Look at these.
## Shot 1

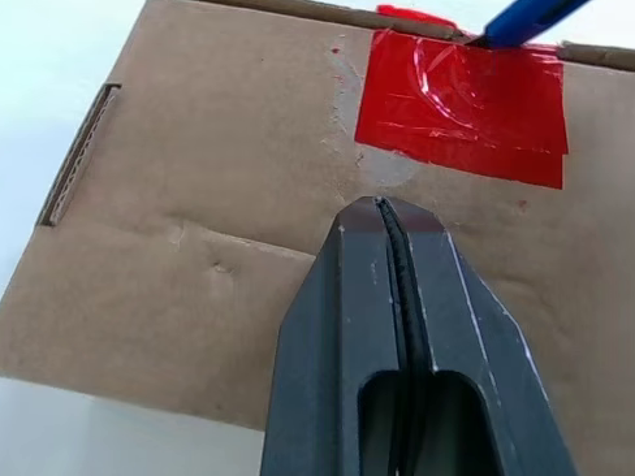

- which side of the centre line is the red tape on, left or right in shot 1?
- Right.
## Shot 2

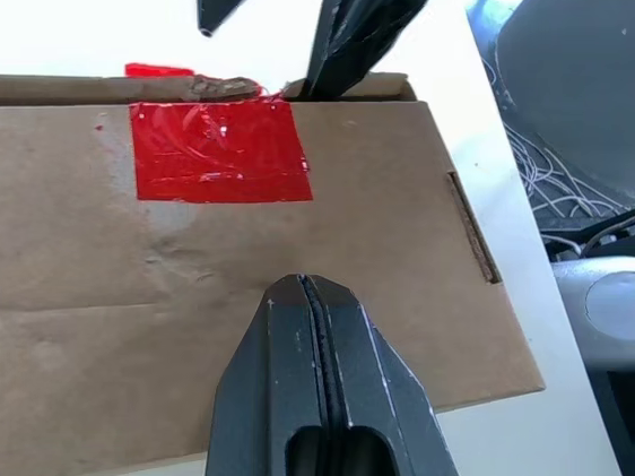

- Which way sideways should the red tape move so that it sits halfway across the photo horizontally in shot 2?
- Right.
